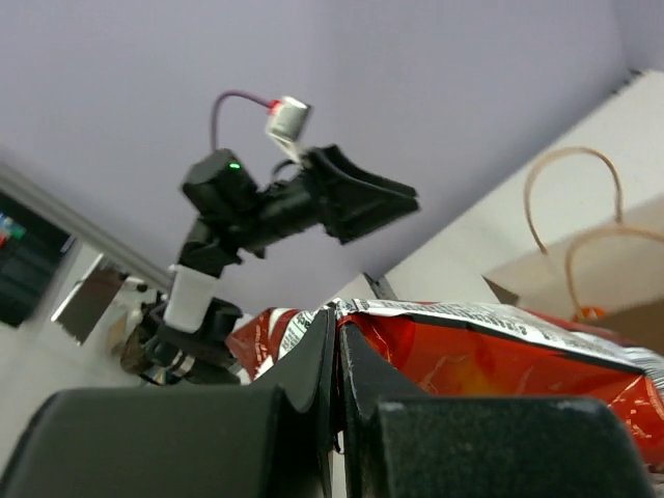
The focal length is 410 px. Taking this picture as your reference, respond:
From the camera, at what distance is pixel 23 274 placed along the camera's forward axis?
235.6 cm

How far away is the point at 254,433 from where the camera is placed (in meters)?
0.033

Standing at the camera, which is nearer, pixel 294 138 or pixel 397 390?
pixel 397 390

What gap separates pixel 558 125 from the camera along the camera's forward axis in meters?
0.910

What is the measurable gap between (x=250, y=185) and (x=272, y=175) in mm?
370

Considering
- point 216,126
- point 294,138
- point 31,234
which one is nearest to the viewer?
point 294,138

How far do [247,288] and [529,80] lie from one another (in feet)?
2.485

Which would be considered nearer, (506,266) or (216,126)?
(506,266)

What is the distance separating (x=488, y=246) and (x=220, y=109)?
575mm

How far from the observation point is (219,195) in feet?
1.409

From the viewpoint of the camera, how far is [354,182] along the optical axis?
0.399 metres

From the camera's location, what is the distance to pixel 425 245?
94.3 centimetres

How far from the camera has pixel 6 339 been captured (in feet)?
6.596

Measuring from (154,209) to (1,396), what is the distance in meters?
1.716

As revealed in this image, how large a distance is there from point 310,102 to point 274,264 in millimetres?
360

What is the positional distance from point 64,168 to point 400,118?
621 millimetres

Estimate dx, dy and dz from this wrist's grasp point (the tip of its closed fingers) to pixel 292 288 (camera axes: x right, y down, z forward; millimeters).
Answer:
(-113, 62, 823)

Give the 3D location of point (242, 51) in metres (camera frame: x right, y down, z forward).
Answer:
(-0.164, -0.341, 0.676)

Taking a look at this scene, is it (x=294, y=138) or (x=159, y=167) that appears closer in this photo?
(x=294, y=138)

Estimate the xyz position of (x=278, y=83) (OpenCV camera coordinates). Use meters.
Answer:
(-0.109, -0.303, 0.717)

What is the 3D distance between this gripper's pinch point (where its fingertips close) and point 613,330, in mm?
327

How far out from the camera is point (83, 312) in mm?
1077

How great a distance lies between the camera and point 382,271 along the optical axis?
100.4 centimetres

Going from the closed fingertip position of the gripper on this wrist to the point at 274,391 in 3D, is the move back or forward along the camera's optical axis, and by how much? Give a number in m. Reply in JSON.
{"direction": "back", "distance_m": 0.111}

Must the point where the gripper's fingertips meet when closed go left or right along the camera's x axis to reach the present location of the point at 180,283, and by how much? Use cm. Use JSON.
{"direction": "left", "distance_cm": 21.9}

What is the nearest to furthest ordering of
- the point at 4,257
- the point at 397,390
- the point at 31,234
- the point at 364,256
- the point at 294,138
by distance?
the point at 397,390, the point at 294,138, the point at 364,256, the point at 4,257, the point at 31,234

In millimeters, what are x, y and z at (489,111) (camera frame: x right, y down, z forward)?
(312, -302, 851)
